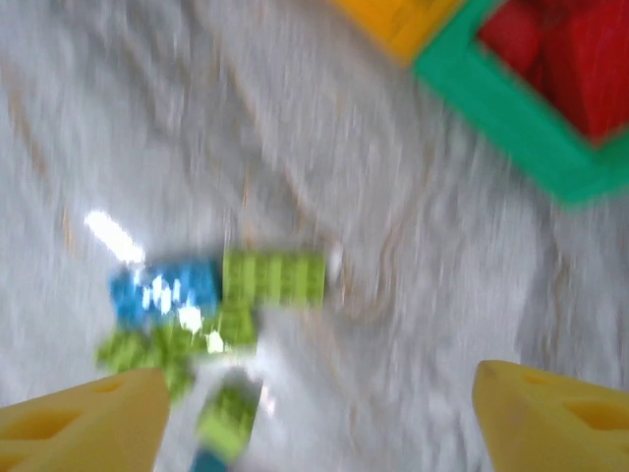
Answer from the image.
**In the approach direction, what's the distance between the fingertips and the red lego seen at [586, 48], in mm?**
126 mm

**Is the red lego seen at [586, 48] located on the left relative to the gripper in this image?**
nope

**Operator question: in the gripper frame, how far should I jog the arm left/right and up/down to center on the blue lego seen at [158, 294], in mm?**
left: 96 mm, then down: 59 mm

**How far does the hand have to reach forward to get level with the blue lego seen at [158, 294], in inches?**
5.0 in

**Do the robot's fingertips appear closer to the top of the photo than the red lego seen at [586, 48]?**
nope

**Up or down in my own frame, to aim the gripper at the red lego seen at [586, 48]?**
up

